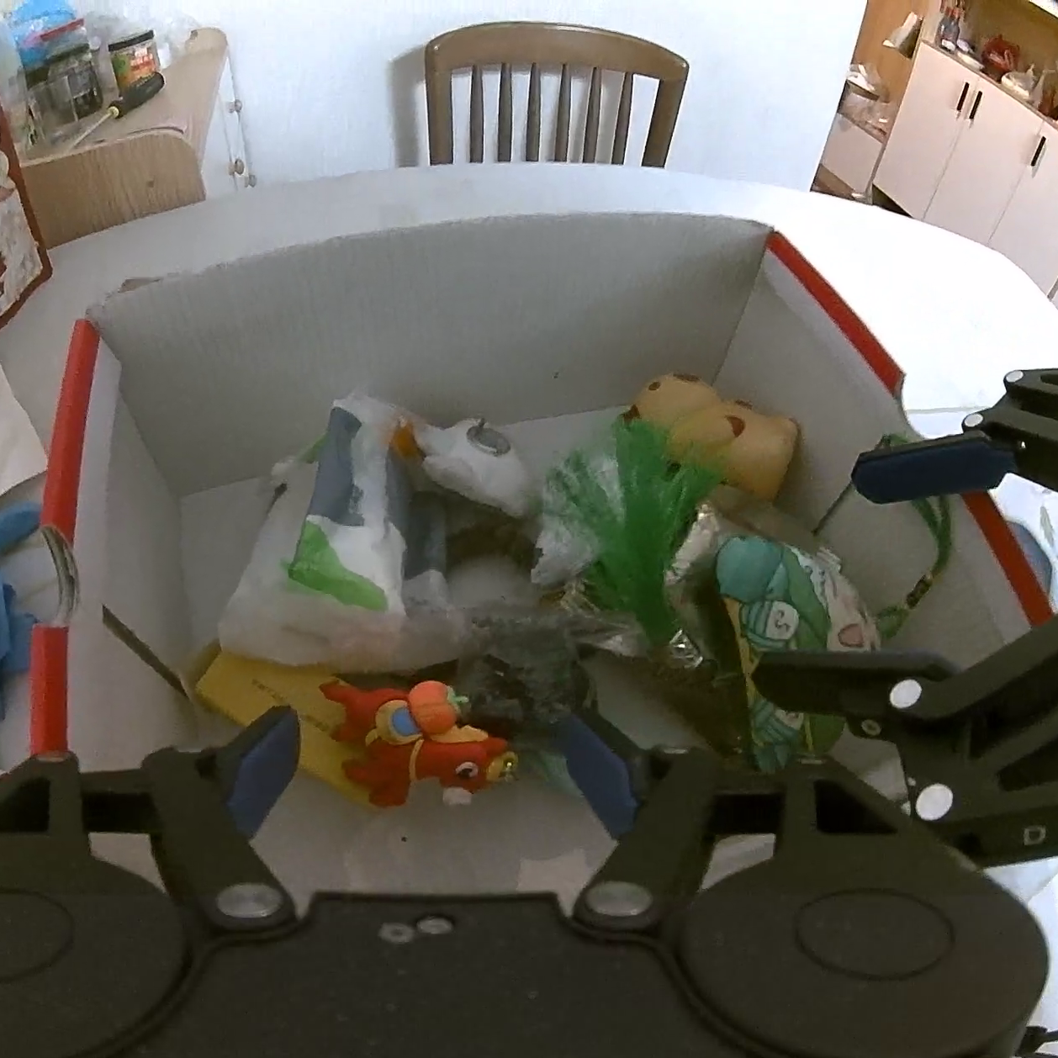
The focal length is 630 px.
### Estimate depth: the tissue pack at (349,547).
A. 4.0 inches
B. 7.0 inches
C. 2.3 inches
B

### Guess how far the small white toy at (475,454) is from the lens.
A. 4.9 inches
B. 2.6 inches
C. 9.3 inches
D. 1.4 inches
C

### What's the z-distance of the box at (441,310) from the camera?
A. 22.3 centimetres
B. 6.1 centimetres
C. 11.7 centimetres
A

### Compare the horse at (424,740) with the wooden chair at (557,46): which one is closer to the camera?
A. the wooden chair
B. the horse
B

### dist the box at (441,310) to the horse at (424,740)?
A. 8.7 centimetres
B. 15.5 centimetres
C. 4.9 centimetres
B

